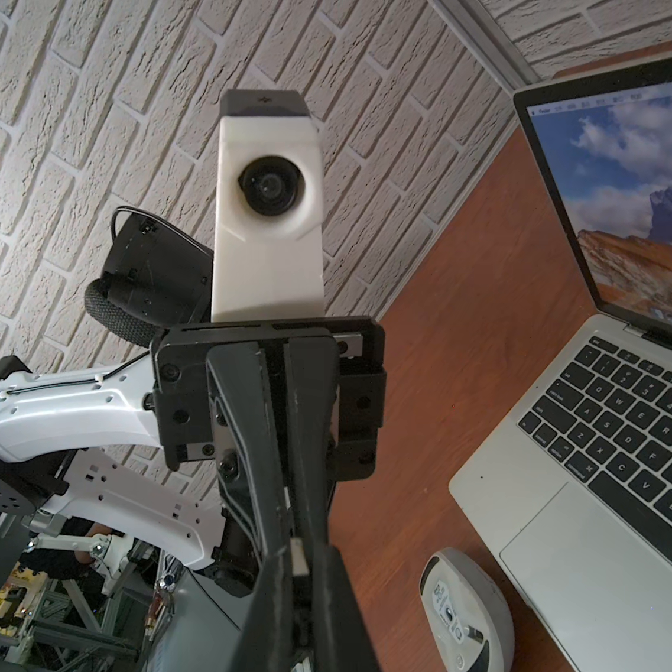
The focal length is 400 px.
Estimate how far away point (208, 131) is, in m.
0.61
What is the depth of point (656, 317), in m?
0.30
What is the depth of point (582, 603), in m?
0.28
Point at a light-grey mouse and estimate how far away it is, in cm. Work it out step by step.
Location: (462, 599)
Edges: (434, 637), (509, 610)
Span in the image = √((509 − 434)² + (637 − 610)²) = 80 px
Real span ≈ 6.5 cm
Depth = focal length × real span ÷ span in the image = 400 × 6.5 ÷ 80 = 32.5 cm
